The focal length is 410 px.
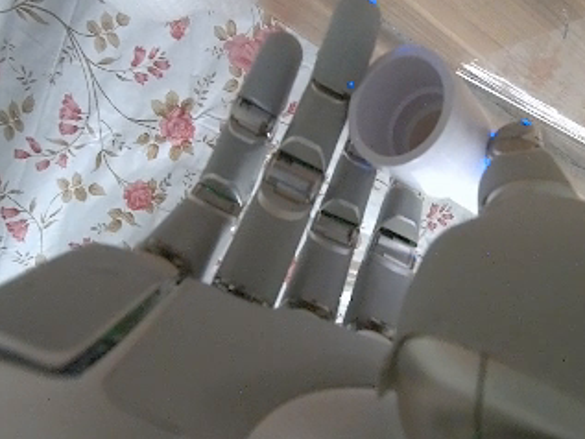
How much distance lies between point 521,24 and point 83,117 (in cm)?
62.1

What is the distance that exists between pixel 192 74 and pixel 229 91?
0.062 metres

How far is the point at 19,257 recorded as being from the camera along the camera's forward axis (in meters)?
0.720

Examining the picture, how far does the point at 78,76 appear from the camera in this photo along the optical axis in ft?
2.129

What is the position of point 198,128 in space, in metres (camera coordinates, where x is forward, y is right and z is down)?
(0.716, -0.154, -0.143)

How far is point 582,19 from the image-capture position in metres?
0.249

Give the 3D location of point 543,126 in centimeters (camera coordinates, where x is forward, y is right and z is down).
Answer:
(45.9, 30.2, -10.4)

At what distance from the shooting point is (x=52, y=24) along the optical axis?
629 millimetres

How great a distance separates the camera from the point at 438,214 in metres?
0.821

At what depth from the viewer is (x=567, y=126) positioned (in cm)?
42.0

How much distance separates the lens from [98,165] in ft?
2.329

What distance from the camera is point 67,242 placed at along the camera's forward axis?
2.425ft

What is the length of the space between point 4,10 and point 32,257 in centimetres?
34.6

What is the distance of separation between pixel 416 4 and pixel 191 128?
45.5cm

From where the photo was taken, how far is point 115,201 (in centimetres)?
73.5

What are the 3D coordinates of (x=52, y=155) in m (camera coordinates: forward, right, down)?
(0.676, -0.361, -0.091)
